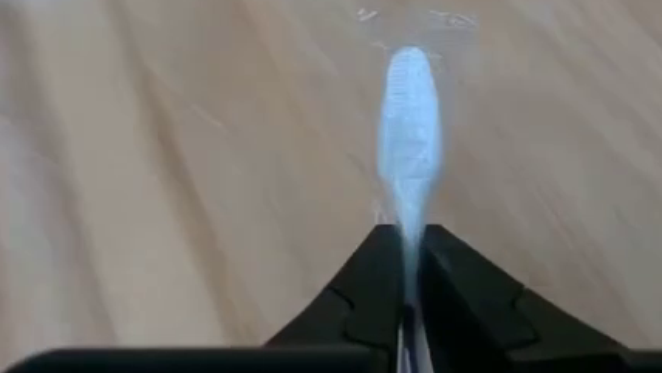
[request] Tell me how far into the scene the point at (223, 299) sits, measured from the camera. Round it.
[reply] The estimated depth of the point at (223, 299) from the camera is 16 cm.
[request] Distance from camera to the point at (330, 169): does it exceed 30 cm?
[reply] No.
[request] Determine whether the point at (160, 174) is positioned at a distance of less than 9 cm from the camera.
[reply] No.
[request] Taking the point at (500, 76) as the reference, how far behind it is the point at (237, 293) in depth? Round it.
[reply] The extra depth of the point at (237, 293) over the point at (500, 76) is 2 cm.
